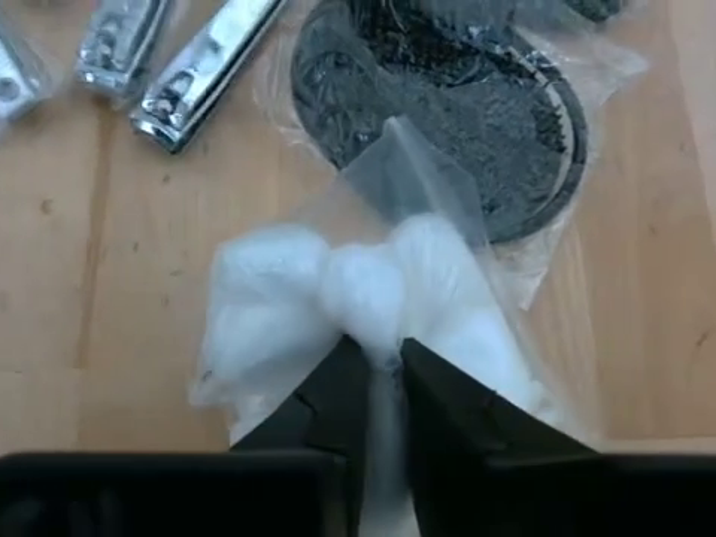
Estimate the distance that separates the dark round disc near [475, 111] and the white puffy packet near [355, 322]. Tell me briefly.
Best guess: 8.1 cm.
Is the dark round disc near [475, 111] farther from the camera than pixel [38, 370], or is it the other way around? Tell me briefly.
The dark round disc near [475, 111], I'd say.
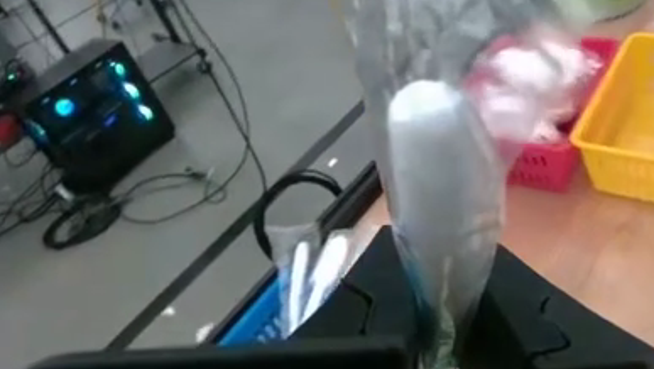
Estimate the distance that separates the wrapped toothbrush near [433, 198] and pixel [4, 134]. Tell me briefly.
Best guess: 272.3 cm.
Is pixel [4, 134] farther from the camera than the wrapped toothbrush near [433, 198], or is it the other way around? Tell me briefly.
Pixel [4, 134], I'd say.
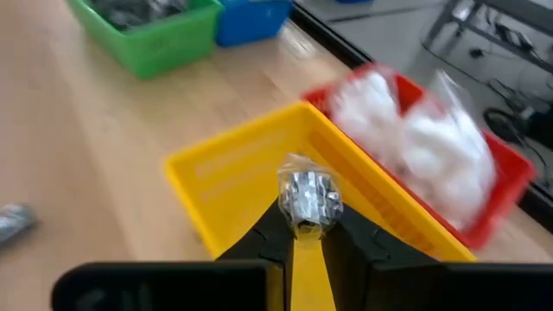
Estimate the distance that separates pixel [454, 39] and pixel [250, 87]. Tell me briefly.
Best guess: 300.8 cm.
Is the yellow basket near [226, 176] farther from the camera than the silver tube near [308, 198], or is it the other way around? Tell me briefly.
The yellow basket, I'd say.
